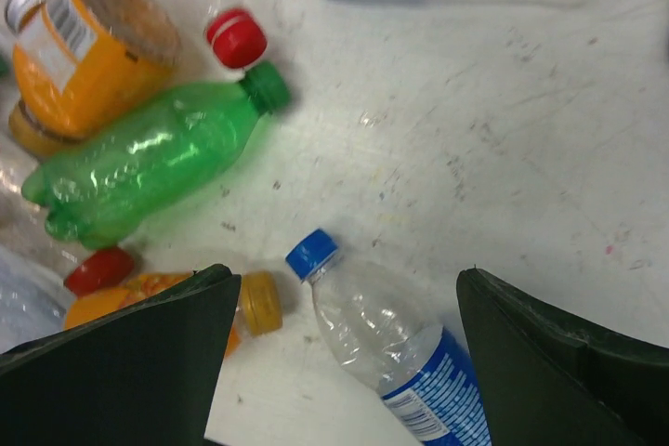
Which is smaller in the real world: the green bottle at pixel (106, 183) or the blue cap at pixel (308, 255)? blue cap
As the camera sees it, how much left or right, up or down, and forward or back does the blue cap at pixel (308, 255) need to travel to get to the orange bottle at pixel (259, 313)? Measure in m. left by 0.030, down by 0.035, forward by 0.007
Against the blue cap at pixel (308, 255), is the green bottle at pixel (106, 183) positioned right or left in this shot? left
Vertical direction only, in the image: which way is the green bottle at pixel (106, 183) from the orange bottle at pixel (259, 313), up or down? up
